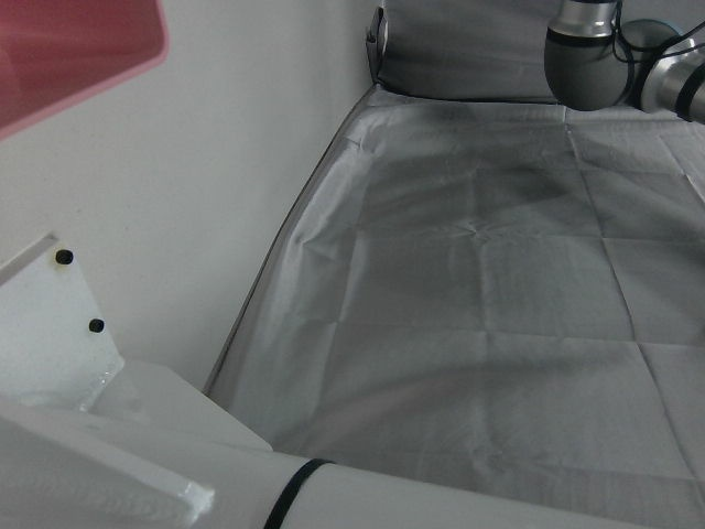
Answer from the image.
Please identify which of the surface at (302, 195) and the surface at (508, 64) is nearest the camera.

surface at (302, 195)

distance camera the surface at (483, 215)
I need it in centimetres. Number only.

81.4

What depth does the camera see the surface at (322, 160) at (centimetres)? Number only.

87.8

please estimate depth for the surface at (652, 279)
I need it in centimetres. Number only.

69.1

